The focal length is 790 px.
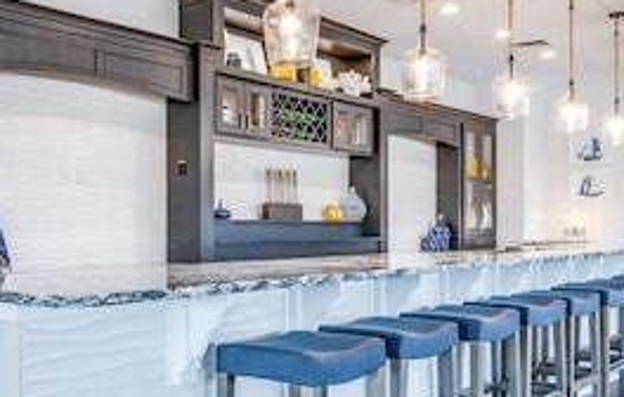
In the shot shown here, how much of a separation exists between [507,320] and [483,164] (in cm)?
584

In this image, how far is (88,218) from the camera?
4979 mm

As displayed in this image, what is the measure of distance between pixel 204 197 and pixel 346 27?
2.29m

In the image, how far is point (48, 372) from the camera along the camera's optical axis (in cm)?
203

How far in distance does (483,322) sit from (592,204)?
682 cm

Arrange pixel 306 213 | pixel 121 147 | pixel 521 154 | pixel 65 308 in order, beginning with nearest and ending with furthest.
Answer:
1. pixel 65 308
2. pixel 121 147
3. pixel 306 213
4. pixel 521 154

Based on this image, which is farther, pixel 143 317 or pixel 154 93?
pixel 154 93

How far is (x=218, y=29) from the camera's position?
5.55m

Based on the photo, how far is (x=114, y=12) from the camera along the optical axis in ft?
17.4

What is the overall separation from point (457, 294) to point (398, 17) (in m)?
3.22

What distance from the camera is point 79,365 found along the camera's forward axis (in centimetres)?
211

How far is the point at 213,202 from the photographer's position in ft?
18.0

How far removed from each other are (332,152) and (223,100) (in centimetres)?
141

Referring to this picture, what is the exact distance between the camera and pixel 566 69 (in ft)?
28.4

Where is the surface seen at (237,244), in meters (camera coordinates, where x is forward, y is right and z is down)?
(5.75, -0.55, 0.34)

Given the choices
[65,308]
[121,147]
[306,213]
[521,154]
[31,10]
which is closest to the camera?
[65,308]

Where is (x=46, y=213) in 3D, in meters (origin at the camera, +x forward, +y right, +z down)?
(4.72, -1.62, 0.10)

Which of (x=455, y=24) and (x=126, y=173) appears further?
(x=455, y=24)

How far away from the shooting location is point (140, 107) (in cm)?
533

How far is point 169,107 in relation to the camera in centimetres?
545

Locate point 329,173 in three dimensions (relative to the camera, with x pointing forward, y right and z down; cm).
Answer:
(704, 15, -21)

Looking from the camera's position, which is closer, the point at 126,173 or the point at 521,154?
the point at 126,173

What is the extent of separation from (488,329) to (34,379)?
1.80 meters
